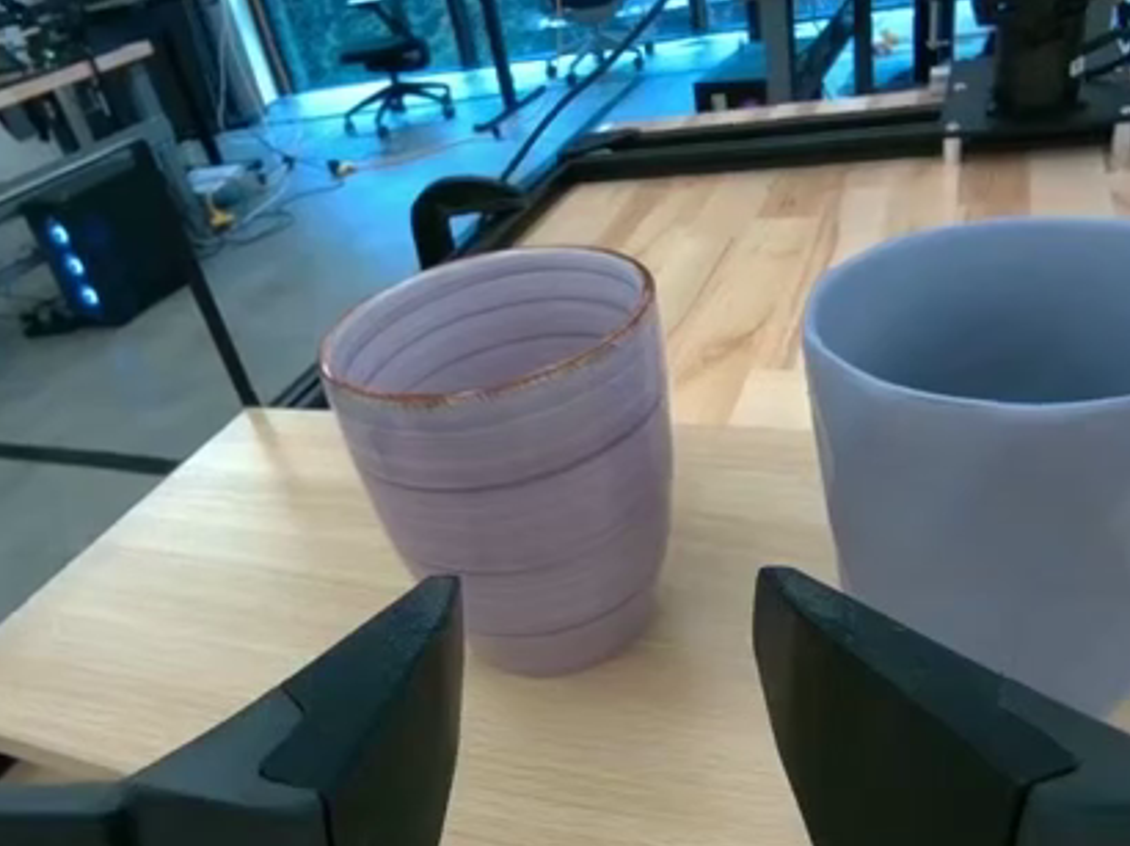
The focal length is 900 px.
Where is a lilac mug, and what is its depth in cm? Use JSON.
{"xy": [511, 447], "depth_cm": 20.2}
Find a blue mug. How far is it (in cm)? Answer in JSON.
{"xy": [1037, 447], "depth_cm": 16.0}
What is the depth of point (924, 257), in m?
0.22
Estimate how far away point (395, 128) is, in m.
5.00
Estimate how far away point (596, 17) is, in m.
4.69
